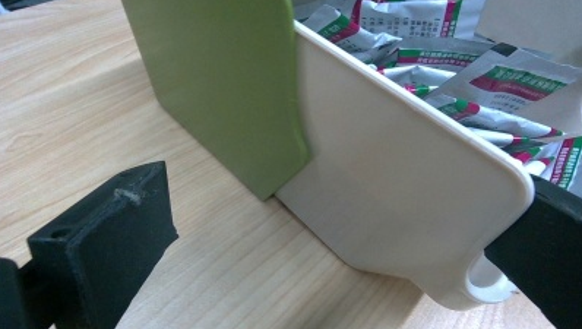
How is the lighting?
Bright and fairly even.

Compare the depth of the white side wall at (392, 171) and the point at (215, 78). Which is farther?
the point at (215, 78)

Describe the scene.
A wrist or hand-held camera looks down at a light wood-grain surface with a green panel and an off-white panel standing on it. Behind the off-white panel is a pile of silvery packets with green and magenta printing. Black gripper fingers show at the left and right edges.

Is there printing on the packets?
Yes, the packets have printing on them.

